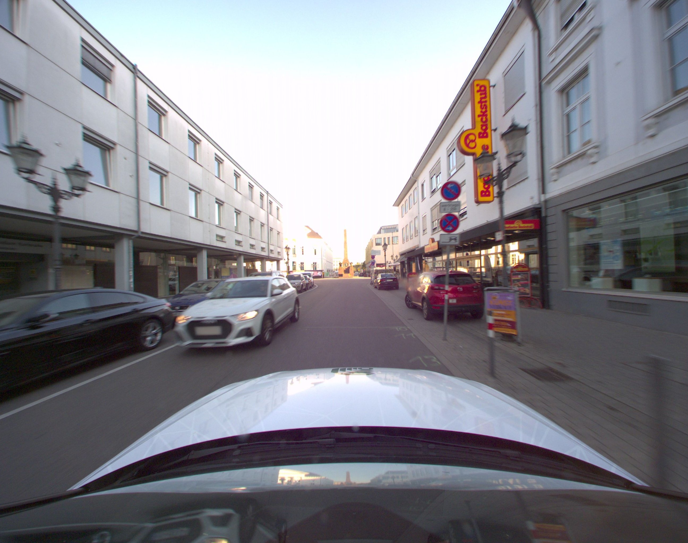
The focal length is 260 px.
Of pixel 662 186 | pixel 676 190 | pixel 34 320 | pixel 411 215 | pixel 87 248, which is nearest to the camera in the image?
pixel 34 320

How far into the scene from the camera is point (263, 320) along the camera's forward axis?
5388 mm

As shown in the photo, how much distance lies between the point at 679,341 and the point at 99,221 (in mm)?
17798

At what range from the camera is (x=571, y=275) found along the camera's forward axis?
943 centimetres

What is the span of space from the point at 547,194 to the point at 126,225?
1734 centimetres

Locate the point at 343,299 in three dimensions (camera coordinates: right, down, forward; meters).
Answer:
(-0.28, 1.63, 14.50)

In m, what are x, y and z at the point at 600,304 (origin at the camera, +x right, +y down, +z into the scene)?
(7.00, 0.95, 7.15)

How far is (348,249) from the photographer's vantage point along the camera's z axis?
61.8 metres

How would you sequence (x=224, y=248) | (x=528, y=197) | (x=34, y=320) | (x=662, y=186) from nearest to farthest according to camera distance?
(x=34, y=320) → (x=662, y=186) → (x=528, y=197) → (x=224, y=248)

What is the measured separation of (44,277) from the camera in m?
11.1

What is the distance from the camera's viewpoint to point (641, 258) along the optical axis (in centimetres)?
667

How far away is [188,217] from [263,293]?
13.5 metres

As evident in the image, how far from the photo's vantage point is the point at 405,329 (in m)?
6.82

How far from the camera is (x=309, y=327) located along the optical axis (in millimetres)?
7190

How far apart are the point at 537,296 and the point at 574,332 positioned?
4.16m

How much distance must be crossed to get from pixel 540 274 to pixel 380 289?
13.2m

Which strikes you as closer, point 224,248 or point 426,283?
point 426,283

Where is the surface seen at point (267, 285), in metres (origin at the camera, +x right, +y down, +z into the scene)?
(-2.21, 0.42, 7.02)

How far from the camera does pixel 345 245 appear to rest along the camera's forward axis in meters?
61.9

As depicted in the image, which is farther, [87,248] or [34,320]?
[87,248]

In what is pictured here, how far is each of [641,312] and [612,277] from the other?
3233 mm

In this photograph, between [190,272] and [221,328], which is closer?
[221,328]

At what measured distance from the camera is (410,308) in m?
10.5
